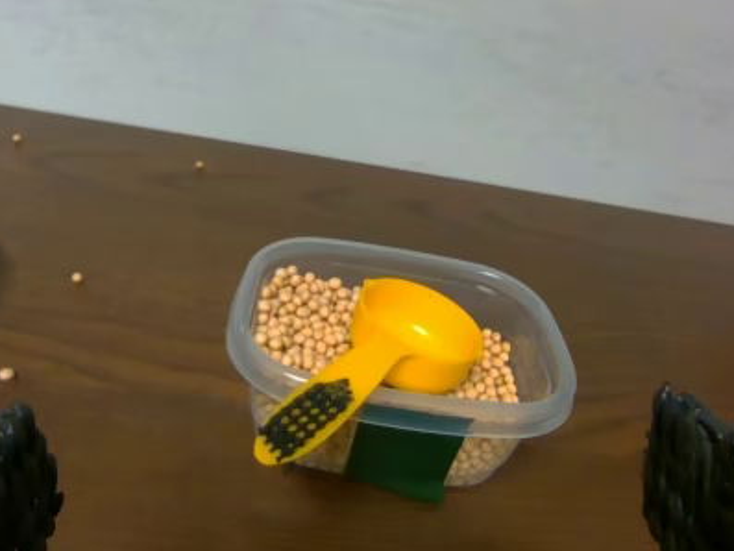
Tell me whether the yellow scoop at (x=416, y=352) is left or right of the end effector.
right
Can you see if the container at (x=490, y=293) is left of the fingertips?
no
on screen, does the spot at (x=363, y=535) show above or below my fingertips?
below
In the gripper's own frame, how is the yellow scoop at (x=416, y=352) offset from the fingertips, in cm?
3.6 cm right, 8.0 cm down and 15.1 cm forward
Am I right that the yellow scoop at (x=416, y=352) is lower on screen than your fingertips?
no
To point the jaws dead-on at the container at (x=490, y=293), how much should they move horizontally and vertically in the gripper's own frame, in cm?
8.4 cm right and 8.7 cm down
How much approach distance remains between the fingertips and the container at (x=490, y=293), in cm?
21.8 cm
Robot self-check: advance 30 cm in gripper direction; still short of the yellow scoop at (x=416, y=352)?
no
